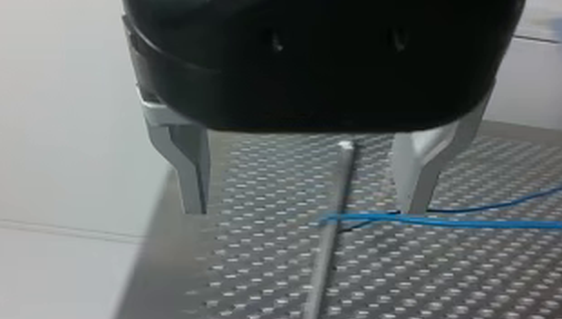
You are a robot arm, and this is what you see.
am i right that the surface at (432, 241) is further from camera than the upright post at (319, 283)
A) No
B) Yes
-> B
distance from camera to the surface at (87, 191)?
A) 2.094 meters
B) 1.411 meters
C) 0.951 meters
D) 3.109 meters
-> B
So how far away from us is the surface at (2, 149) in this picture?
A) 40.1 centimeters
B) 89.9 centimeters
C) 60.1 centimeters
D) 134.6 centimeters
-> D
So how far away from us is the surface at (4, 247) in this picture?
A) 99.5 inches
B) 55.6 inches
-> B
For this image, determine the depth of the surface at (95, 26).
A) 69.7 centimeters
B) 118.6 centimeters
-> B
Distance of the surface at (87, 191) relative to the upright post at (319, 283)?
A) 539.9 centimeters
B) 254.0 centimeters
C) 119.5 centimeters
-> C
